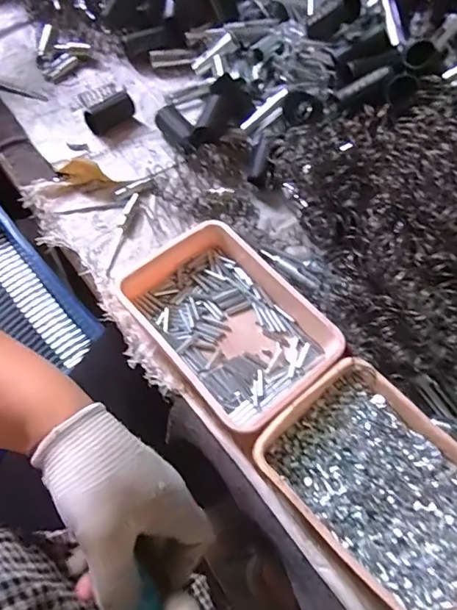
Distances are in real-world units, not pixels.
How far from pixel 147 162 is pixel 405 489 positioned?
0.46 metres

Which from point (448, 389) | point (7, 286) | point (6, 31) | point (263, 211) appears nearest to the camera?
point (448, 389)

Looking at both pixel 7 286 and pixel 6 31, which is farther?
pixel 7 286

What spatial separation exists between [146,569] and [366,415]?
0.23 m

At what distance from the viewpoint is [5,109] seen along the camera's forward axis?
0.63 metres

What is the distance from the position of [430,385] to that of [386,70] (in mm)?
329

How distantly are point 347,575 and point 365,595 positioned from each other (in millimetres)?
20

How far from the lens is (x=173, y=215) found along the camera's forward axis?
21.87 inches

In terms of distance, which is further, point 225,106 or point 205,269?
point 225,106

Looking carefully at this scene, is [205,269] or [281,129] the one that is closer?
[205,269]

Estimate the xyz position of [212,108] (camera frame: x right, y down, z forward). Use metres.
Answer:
(-0.019, -0.238, 0.569)

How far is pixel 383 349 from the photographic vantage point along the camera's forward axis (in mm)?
434

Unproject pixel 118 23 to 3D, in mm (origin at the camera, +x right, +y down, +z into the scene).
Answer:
(-163, -418, 699)

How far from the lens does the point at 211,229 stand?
50.5 cm

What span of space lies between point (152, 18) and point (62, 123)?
213mm

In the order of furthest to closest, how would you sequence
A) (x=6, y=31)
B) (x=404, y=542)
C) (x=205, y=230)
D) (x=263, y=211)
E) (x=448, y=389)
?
(x=6, y=31), (x=263, y=211), (x=205, y=230), (x=448, y=389), (x=404, y=542)

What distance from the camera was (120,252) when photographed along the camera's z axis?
521 millimetres

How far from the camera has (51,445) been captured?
0.899 feet

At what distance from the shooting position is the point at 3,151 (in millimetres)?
589

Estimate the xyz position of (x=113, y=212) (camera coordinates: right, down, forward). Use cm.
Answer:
(-13.5, -10.8, 55.0)

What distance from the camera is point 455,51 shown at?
555 mm

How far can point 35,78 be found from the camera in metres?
0.66

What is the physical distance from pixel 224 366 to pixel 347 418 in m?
0.12
